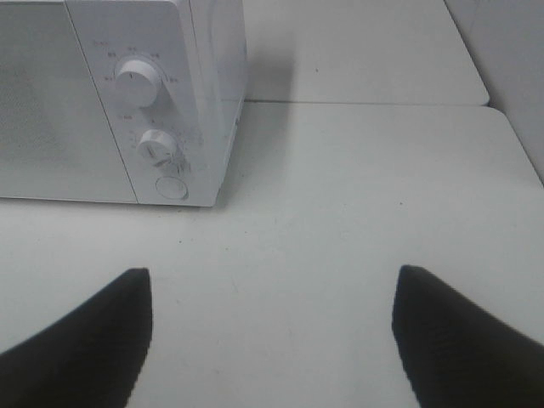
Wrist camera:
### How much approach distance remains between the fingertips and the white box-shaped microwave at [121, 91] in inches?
11.0

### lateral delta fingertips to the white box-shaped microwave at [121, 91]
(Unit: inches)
left: 4.9

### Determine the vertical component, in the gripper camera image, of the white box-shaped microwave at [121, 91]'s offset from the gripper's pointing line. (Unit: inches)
up: 0.7

